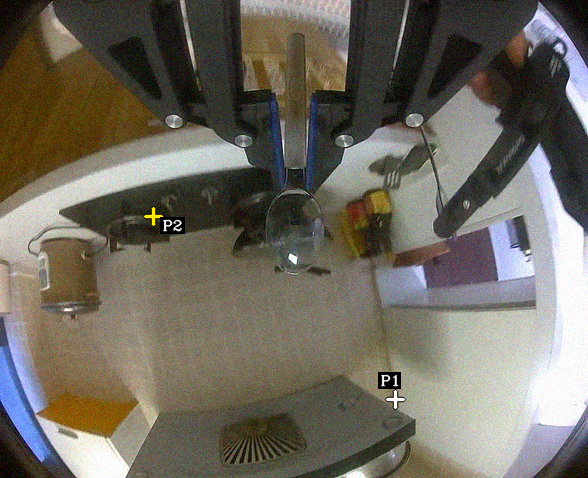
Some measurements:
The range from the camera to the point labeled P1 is 897 mm.
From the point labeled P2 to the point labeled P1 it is 1364 mm.
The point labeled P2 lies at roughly 545 mm from the camera.
